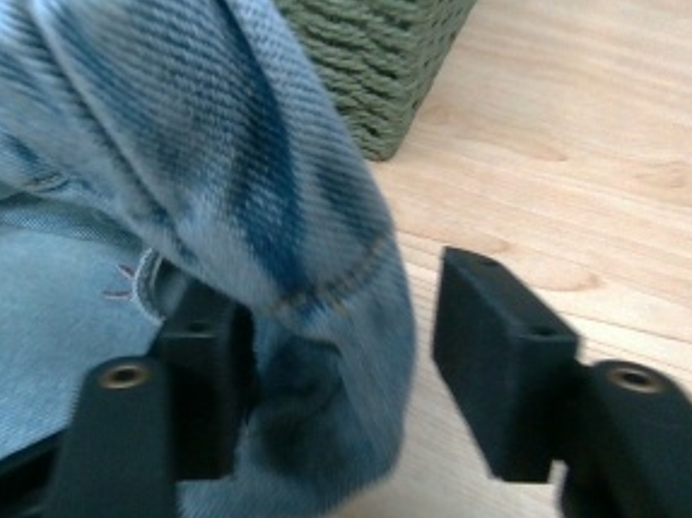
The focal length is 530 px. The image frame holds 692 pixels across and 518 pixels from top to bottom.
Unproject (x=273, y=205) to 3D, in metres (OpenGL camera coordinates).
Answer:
(-0.011, 0.008, -0.077)

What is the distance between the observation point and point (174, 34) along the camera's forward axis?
6.5 cm

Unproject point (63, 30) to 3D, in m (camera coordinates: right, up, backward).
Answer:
(-0.035, 0.028, -0.062)

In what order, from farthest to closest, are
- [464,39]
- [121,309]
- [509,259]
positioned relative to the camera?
[464,39] > [509,259] > [121,309]

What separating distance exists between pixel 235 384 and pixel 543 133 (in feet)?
0.677

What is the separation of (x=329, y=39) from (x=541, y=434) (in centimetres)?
15.1

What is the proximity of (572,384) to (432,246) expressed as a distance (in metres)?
0.125

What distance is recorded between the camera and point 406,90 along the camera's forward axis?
190mm

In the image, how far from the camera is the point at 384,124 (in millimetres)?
204

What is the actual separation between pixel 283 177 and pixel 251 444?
0.065m

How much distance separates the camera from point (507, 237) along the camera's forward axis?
20.7 centimetres

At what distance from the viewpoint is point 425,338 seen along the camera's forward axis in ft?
0.593

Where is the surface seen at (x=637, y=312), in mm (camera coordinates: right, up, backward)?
(102, -19, -195)

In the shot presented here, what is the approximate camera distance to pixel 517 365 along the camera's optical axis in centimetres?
7.7

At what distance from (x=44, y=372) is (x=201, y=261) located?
0.092 metres

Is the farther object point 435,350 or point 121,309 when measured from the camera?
point 121,309

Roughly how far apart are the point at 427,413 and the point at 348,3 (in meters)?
0.134

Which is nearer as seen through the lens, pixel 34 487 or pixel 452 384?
pixel 34 487

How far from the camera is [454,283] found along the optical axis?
9.9 centimetres

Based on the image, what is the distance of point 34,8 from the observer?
62 millimetres

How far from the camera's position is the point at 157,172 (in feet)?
0.239

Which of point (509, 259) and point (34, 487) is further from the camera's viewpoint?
point (509, 259)

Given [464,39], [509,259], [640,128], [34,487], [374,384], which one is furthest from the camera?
[464,39]
